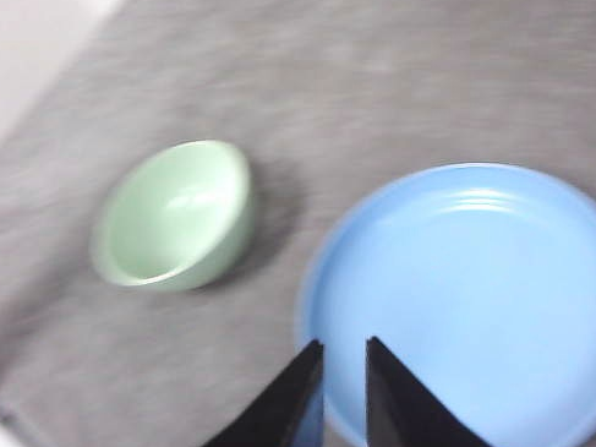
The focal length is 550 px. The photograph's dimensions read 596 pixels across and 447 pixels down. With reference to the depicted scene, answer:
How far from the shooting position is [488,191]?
1.199 feet

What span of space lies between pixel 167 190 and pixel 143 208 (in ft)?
0.09

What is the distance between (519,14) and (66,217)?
0.49m

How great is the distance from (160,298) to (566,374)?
32.0cm

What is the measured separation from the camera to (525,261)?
0.34m

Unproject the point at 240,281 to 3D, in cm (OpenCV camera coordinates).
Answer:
(-4.6, 4.6, 44.4)

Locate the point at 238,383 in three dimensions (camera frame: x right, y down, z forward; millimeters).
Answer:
(-42, 112, 391)

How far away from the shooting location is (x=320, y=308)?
1.212 feet

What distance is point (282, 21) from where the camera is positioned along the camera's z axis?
0.64m

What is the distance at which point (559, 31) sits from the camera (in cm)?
43.2

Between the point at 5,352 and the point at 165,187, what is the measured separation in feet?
0.69

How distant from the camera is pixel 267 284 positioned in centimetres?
42.9

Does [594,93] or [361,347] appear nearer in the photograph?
[361,347]

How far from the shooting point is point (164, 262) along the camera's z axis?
49.6cm

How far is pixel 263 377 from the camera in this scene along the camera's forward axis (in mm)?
384

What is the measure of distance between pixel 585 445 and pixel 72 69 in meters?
0.79

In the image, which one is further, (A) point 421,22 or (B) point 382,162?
(A) point 421,22

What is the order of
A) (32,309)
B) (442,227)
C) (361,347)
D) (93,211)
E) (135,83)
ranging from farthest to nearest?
(135,83)
(93,211)
(32,309)
(442,227)
(361,347)

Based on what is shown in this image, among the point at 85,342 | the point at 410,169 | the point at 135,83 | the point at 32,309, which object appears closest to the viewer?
the point at 410,169

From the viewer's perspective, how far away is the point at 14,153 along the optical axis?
2.463 feet

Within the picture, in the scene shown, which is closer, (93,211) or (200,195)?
(200,195)

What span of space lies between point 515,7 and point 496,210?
21.5cm

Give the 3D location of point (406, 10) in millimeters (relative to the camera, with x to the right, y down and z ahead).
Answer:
(108, -211, 540)
